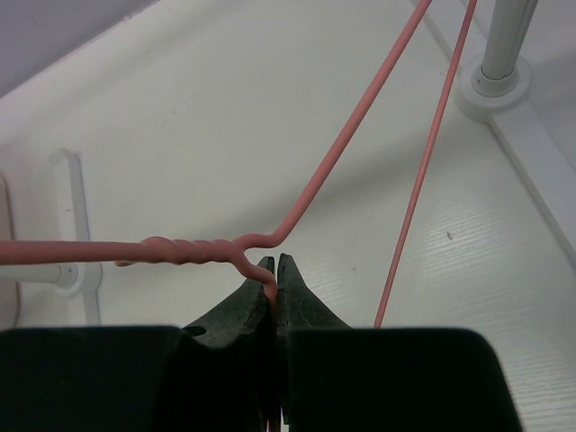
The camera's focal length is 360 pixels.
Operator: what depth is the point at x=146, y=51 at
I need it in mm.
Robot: 509
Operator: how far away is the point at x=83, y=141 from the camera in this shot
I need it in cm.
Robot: 51.7
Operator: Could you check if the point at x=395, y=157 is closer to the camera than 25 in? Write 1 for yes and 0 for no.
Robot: 1
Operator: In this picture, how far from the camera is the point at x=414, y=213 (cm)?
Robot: 33.2
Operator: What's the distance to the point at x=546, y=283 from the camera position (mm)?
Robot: 284
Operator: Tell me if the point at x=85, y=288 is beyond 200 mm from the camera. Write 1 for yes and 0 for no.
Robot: 1
